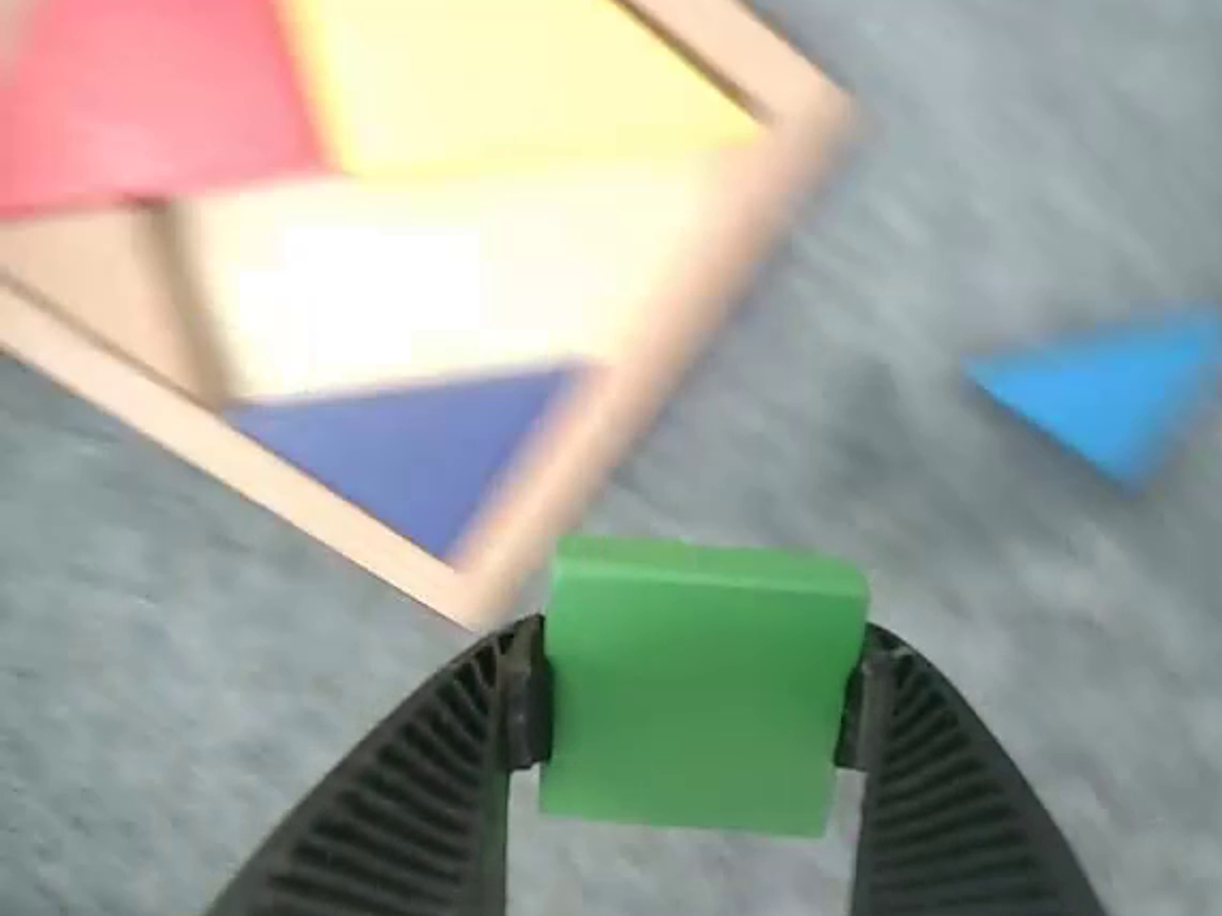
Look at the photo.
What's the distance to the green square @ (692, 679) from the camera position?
124 millimeters
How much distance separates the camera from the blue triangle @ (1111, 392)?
184 millimeters
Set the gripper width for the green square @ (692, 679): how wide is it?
37 millimeters
